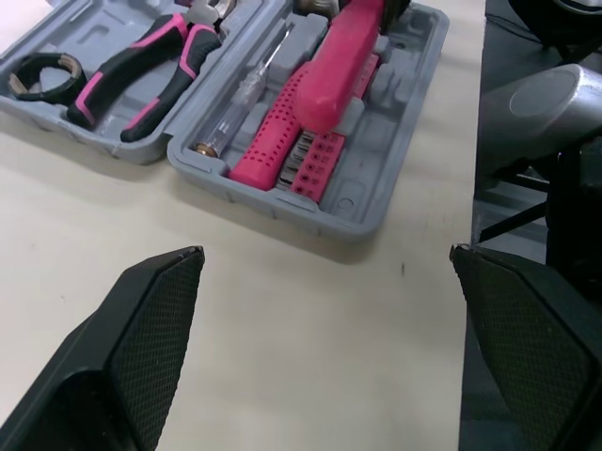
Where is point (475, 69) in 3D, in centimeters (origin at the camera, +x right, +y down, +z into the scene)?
(12.1, -10.8, 24.9)

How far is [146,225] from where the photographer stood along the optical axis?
0.197 meters

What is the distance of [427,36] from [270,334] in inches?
8.91

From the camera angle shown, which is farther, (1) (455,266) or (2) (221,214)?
(2) (221,214)

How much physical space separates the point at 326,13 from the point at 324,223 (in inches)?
6.93

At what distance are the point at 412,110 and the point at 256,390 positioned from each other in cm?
17.4

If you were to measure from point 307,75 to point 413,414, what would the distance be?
0.149 meters

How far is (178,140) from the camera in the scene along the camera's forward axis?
0.199 meters

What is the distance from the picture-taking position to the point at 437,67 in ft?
0.824

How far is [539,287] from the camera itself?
0.224 feet

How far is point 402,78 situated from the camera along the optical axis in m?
0.233

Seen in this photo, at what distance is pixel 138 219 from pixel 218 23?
15.3 centimetres

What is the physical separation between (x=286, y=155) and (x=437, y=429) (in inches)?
6.06

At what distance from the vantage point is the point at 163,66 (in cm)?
24.2

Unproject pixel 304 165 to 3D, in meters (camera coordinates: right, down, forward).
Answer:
(0.003, -0.033, 0.200)

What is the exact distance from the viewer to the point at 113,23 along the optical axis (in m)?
0.261

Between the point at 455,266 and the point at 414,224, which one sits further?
the point at 414,224

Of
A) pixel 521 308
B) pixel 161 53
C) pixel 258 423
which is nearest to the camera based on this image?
pixel 521 308

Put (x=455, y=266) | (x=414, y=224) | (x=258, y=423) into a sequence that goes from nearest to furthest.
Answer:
(x=455, y=266), (x=258, y=423), (x=414, y=224)

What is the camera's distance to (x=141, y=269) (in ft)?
0.246

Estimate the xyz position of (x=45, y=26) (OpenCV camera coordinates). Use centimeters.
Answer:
(-16.8, -13.4, 24.3)

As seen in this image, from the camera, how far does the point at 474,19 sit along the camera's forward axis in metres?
0.276

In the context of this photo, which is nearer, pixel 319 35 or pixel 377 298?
pixel 377 298
